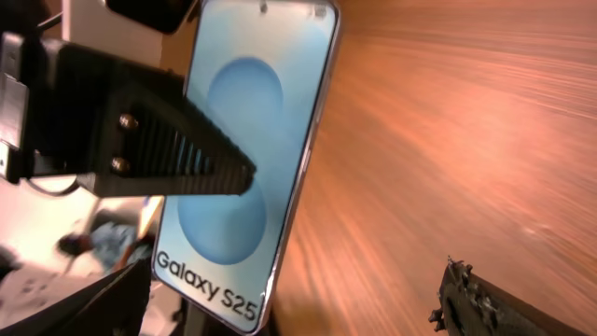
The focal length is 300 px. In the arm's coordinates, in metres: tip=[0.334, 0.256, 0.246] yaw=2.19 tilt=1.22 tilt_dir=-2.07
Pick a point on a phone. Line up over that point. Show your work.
Phone: at (266, 41)
Going straight down, the gripper lands at: (547, 331)
Error right in the picture ≈ 0.012 m, ignoring height (the point only appears left of the landing spot because of the viewpoint)
Error up in the picture ≈ 0.084 m
Picture right, in the arm's axes = (cos(yaw), sin(yaw)) = (cos(2.19), sin(2.19)) = (-0.580, 0.814)
Picture up, in the arm's axes = (-sin(yaw), cos(yaw)) = (-0.814, -0.580)
Move = error right × picture right + error up × picture up = 0.012 × (-0.580, 0.814) + 0.084 × (-0.814, -0.580) = (-0.075, -0.039) m
Goal = tip + move = (0.334, 0.256) + (-0.075, -0.039) = (0.259, 0.217) m
Distance to move = √((-0.075)² + (-0.039)²) = 0.085 m
Already lined up (within 0.02 m)? 0.085 ≥ 0.02, so no
